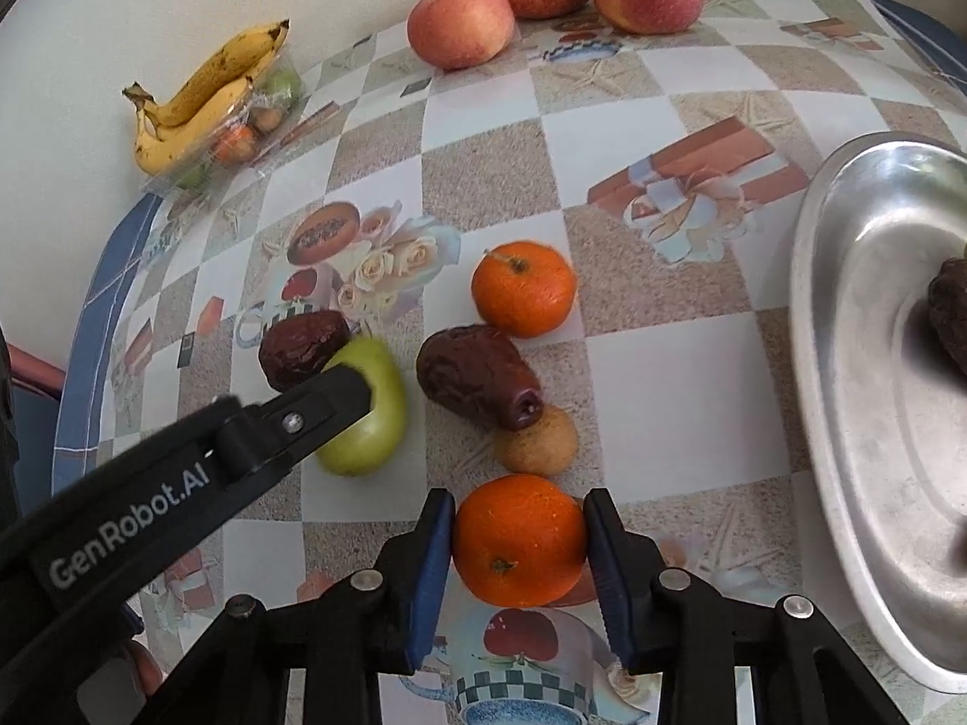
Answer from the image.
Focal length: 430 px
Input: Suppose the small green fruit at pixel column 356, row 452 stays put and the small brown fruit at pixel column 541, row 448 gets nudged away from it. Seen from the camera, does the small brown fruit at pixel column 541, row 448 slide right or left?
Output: right
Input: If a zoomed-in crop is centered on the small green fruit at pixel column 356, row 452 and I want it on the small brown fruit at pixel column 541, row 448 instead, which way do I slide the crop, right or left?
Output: right
